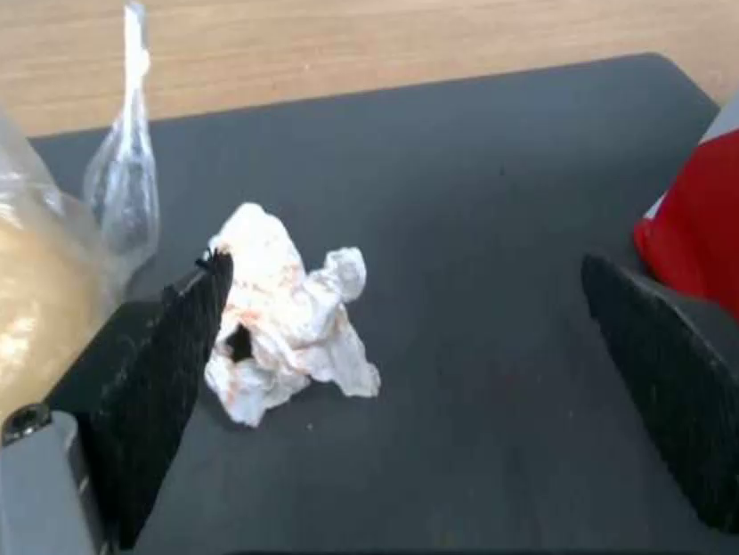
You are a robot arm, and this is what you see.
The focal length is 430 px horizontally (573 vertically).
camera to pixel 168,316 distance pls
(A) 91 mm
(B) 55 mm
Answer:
A
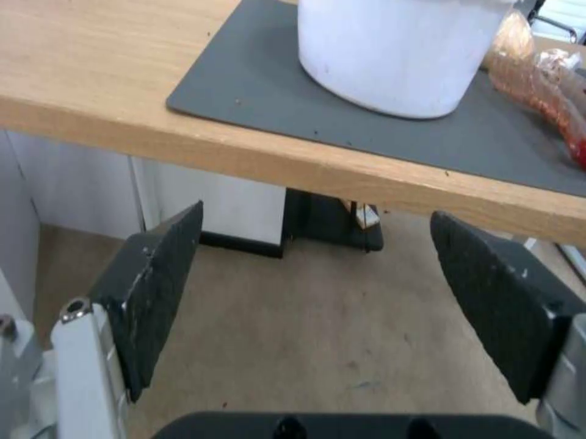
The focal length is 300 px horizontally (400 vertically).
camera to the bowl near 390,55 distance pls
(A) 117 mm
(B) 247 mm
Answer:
B
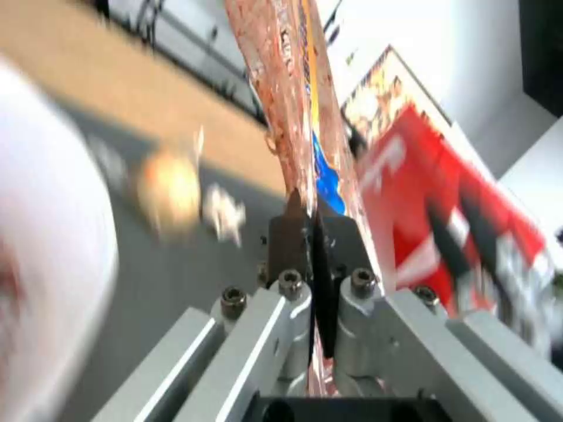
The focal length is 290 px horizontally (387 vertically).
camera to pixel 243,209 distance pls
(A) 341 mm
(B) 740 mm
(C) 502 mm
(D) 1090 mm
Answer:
C
